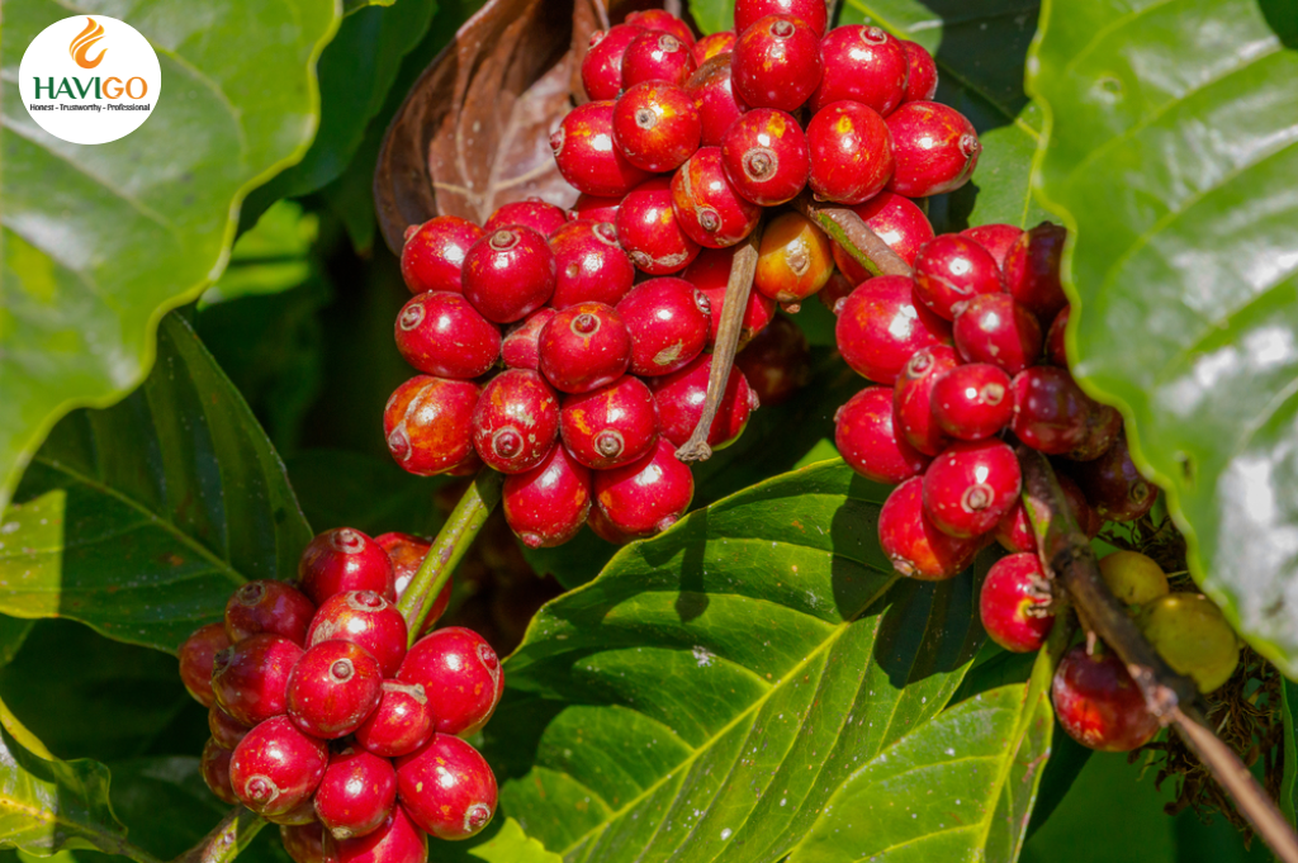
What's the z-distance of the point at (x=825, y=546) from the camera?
25.2 centimeters.

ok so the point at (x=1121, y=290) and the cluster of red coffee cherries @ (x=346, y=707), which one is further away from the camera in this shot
The cluster of red coffee cherries @ (x=346, y=707).

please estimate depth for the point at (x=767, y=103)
23.1 centimeters.

